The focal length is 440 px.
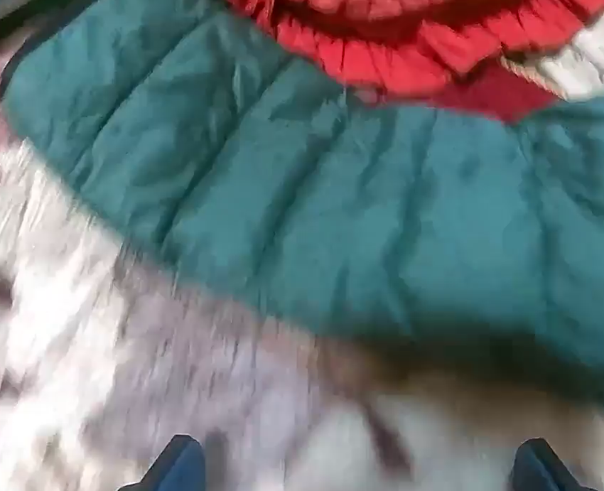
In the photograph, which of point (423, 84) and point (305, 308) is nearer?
point (305, 308)

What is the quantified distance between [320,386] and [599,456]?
8.5 centimetres

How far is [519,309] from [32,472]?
16.4 centimetres

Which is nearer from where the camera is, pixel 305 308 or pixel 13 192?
pixel 305 308

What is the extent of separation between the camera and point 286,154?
7.30 inches

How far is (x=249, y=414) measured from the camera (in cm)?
11.9

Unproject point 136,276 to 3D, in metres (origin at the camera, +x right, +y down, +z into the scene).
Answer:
(-0.069, 0.011, 0.173)

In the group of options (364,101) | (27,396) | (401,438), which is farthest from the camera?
(364,101)

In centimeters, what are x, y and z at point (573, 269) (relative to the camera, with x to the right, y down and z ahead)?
(8.2, 0.4, 11.5)

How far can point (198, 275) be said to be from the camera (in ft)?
0.518

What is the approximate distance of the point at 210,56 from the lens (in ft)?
0.657

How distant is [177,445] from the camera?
0.326ft

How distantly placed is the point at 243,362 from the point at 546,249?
10.3cm

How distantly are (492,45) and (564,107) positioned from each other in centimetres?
10.9

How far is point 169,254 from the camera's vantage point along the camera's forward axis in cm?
16.3

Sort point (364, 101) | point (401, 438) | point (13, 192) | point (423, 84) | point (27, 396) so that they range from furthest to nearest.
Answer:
1. point (423, 84)
2. point (364, 101)
3. point (13, 192)
4. point (27, 396)
5. point (401, 438)

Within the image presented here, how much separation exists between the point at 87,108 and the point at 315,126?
4.19 inches

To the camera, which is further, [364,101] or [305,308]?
[364,101]

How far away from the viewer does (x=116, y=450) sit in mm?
117

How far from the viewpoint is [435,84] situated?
0.265 metres

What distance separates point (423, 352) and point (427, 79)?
20.5cm

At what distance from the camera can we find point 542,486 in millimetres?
76

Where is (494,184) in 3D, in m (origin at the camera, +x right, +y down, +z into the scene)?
(0.071, -0.025, 0.154)
